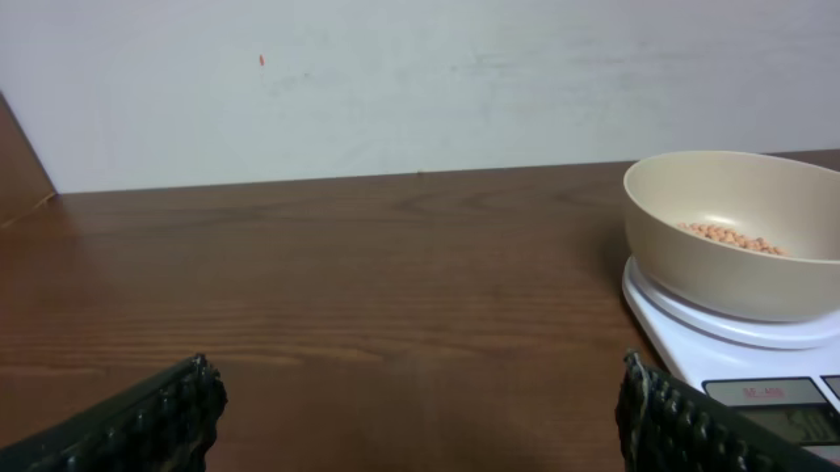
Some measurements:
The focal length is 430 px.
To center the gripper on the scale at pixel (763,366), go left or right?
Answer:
From what I can see, right.
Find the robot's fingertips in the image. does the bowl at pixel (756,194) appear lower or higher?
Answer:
In the image, the bowl at pixel (756,194) appears higher than the robot's fingertips.
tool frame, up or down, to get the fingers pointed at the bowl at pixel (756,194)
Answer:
To aim directly at the bowl at pixel (756,194), the end effector must shift, in its own frame, down.
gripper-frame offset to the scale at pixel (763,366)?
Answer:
The fingertips will meet the scale at pixel (763,366) after a gripper-frame move of 0.21 m right, 0.12 m down and 0.13 m forward.
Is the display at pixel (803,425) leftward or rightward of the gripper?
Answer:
The display at pixel (803,425)? right.
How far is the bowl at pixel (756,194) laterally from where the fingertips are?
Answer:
Roughly 0.28 m right for the bowl at pixel (756,194).
